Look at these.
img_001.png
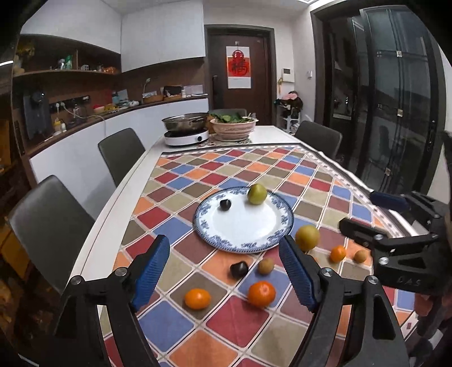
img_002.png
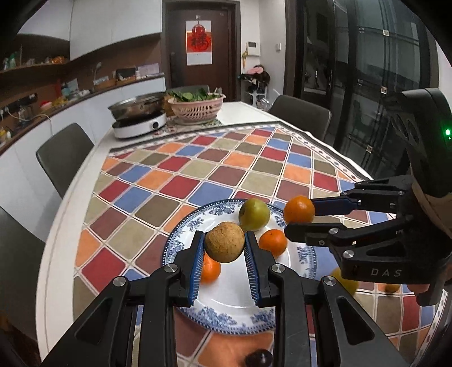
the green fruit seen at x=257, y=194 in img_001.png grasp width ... 4.5 centimeters
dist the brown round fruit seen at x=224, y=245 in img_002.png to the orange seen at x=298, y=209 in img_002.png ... 7.8 centimeters
